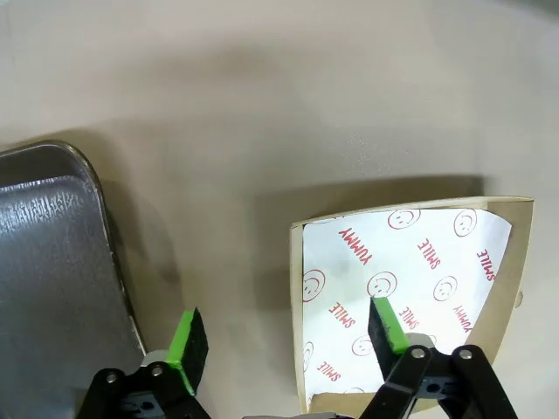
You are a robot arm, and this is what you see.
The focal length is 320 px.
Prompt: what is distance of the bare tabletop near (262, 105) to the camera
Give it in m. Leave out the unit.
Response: 0.140

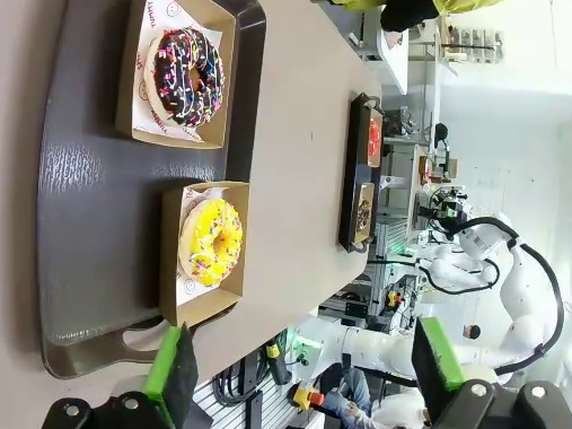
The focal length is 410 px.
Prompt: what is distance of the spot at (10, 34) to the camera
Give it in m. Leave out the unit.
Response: 0.218

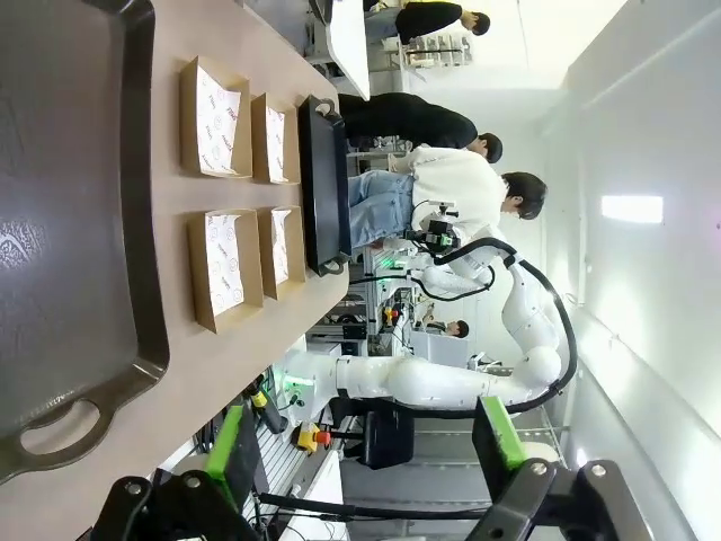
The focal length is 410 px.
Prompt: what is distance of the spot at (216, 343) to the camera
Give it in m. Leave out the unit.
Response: 0.504

